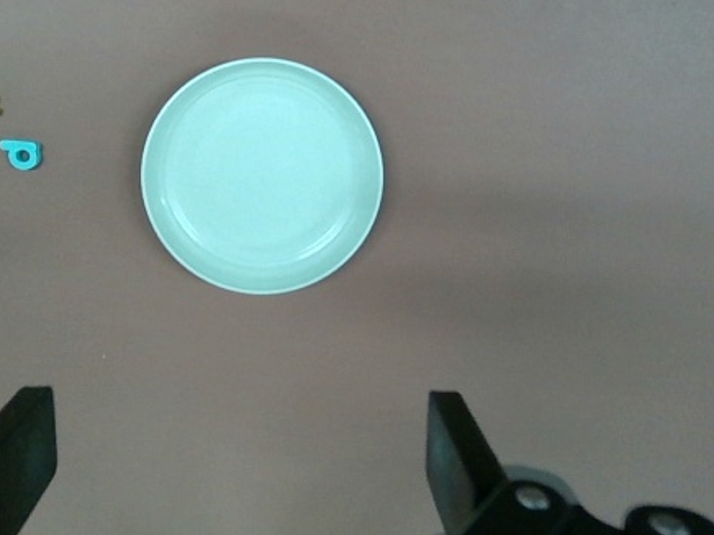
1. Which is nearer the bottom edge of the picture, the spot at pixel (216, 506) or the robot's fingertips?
The spot at pixel (216, 506) is nearer the bottom of the picture than the robot's fingertips.
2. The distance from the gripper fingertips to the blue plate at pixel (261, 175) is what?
Estimated at 0.380m.
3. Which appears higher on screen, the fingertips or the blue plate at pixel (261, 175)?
The blue plate at pixel (261, 175) is higher in the image.
